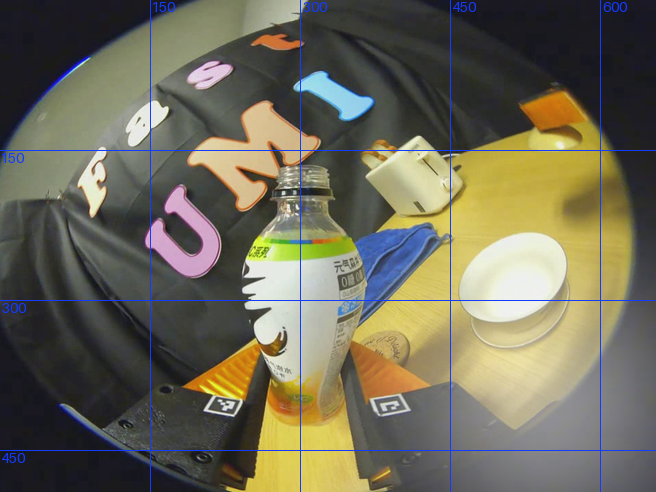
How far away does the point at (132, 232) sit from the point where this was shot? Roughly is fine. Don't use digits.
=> Eighteen inches
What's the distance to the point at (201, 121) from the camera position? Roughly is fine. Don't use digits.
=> Nineteen inches
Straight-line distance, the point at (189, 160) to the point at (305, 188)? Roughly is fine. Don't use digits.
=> Twenty-three inches
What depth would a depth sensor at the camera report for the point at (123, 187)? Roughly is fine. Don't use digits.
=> Seventeen inches
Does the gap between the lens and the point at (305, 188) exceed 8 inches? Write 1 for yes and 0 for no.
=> 0
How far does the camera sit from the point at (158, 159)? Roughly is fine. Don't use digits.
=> Eighteen inches
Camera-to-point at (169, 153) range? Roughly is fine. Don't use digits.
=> Eighteen inches
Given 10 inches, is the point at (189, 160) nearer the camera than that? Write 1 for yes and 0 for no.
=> 0
